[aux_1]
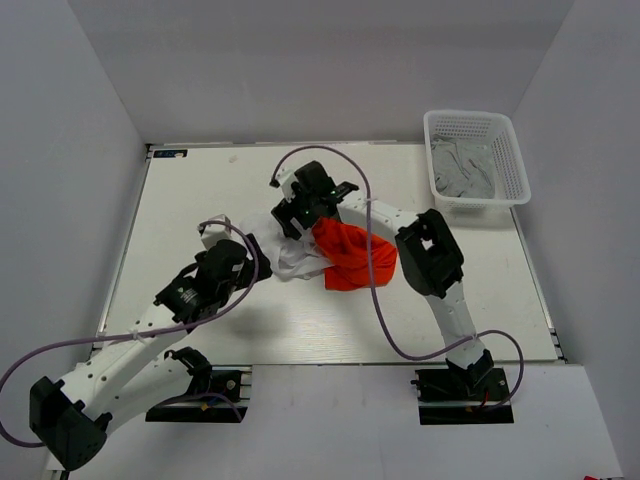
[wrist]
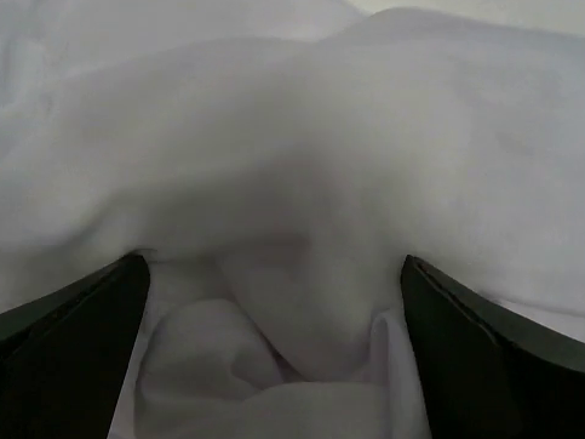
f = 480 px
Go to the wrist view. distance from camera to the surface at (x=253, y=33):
6.1 inches.
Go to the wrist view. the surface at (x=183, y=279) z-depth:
5.9 inches.
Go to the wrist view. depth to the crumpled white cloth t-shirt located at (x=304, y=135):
5.6 inches.
